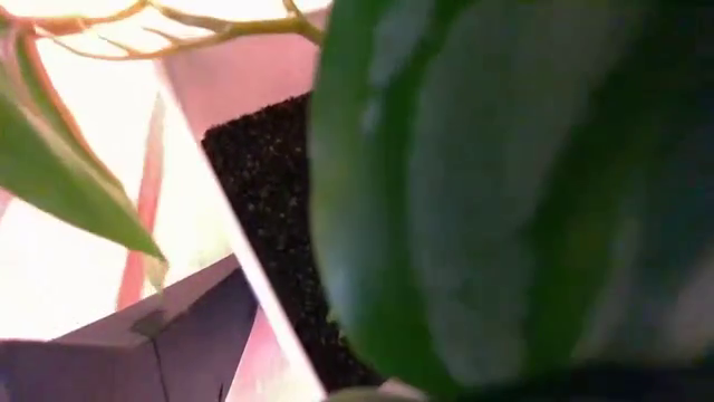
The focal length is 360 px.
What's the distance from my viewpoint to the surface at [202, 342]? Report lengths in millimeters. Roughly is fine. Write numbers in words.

Seventy-two millimetres

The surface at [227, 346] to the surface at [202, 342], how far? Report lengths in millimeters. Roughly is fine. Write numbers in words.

Twelve millimetres

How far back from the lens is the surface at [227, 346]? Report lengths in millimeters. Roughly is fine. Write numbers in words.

Eighty-three millimetres

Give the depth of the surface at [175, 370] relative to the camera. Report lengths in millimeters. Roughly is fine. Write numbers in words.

Sixty-four millimetres

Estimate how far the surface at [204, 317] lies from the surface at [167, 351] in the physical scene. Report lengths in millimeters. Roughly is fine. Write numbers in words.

Twelve millimetres

